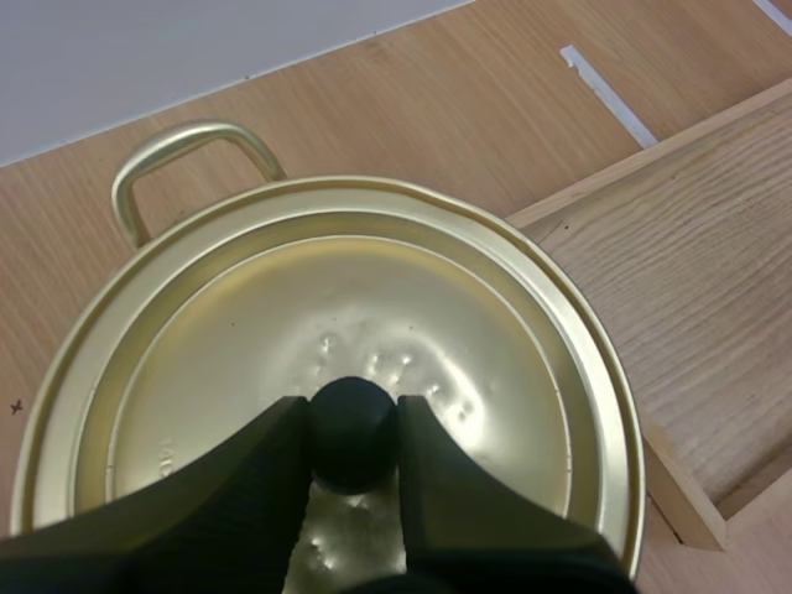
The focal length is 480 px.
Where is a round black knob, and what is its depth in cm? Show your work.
Pixel: (353, 427)
Endpoints: (349, 376), (360, 493)
Size in pixels = sqrt((360 - 349)^2 + (493 - 376)^2) = 118 px
Real size ≈ 2.8 cm
Distance from the camera = focal length * real size / size in pixels = 480 * 2.8 / 118 = 11.4 cm
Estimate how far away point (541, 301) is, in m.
0.16
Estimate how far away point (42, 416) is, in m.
0.13
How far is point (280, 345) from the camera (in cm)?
14.1
